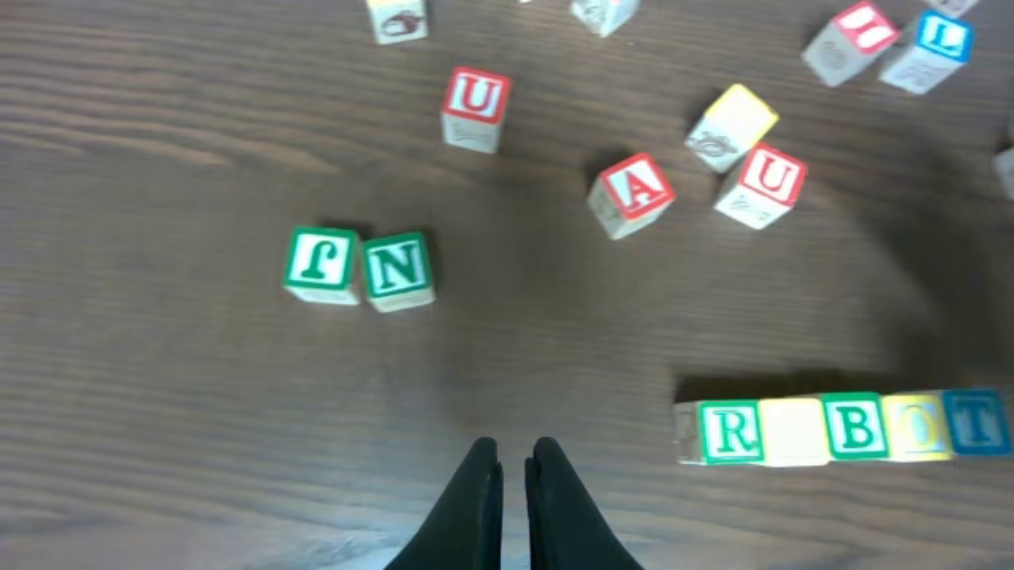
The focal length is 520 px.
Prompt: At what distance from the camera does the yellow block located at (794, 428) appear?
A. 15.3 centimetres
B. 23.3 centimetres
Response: B.

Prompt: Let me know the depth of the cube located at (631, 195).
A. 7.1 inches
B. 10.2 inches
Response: B.

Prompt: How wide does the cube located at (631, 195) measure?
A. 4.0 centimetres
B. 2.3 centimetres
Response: A.

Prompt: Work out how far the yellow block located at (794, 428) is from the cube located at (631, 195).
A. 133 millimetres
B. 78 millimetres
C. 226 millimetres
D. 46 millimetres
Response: A.

